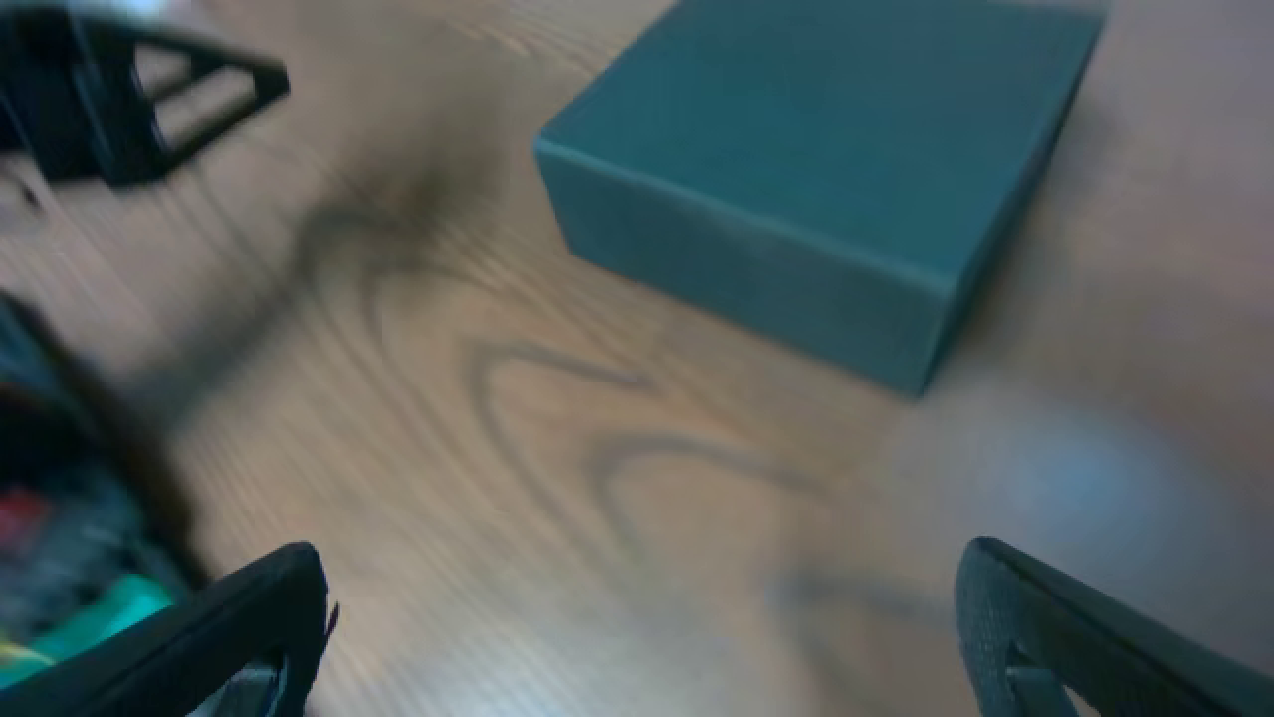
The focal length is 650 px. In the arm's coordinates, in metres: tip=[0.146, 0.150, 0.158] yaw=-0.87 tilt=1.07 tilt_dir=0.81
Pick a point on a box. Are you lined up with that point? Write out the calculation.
Box: pixel (793, 162)
Spot straight below the gripper: below the picture
Gap right in the picture: about 0.050 m
Gap up in the picture: about 0.194 m
Picture right, in the arm's axes = (cos(yaw), sin(yaw)) = (cos(-0.87), sin(-0.87)) = (0.645, -0.764)
Picture up, in the arm's axes = (-sin(yaw), cos(yaw)) = (0.764, 0.645)
Move = gap right * picture right + gap up * picture up = 0.050 * (0.645, -0.764) + 0.194 * (0.764, 0.645) = (0.180, 0.087) m
Target = tip + move = (0.146, 0.150) + (0.180, 0.087) = (0.326, 0.237) m
Length of the move = sqrt(0.180^2 + 0.087^2) = 0.200 m
Lined up (within 0.02 m)? 0.200 >= 0.02, so no
